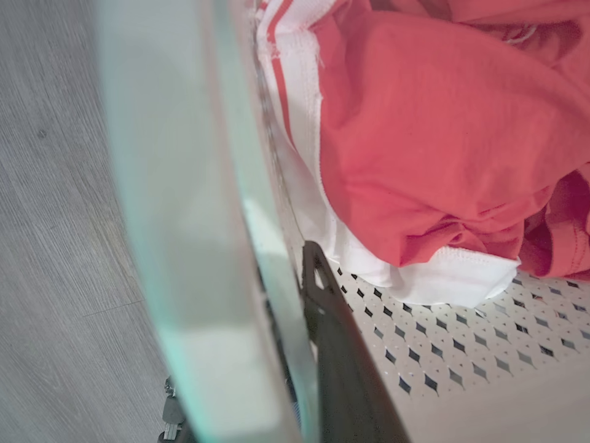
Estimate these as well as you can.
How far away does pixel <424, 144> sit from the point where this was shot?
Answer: Around 0.139 metres
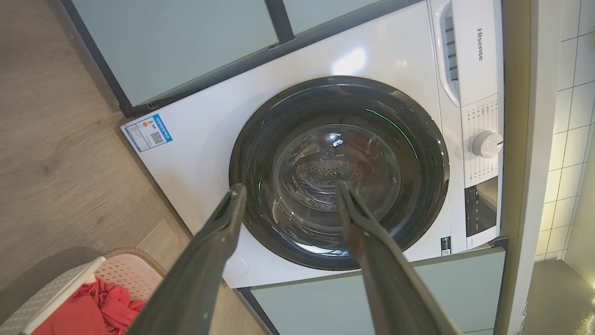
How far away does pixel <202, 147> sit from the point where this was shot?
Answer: Around 0.540 metres
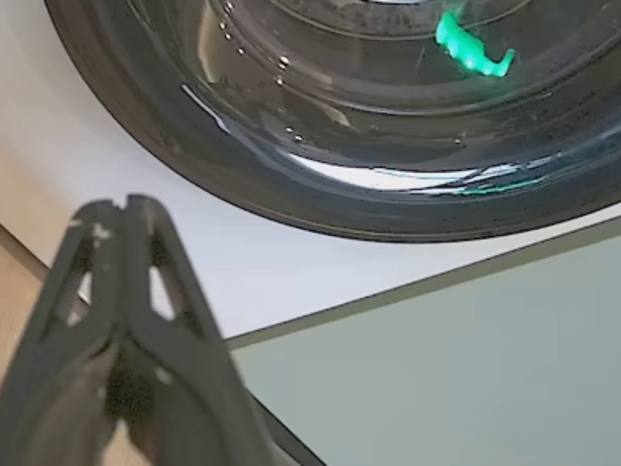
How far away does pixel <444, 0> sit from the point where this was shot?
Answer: Around 0.534 metres
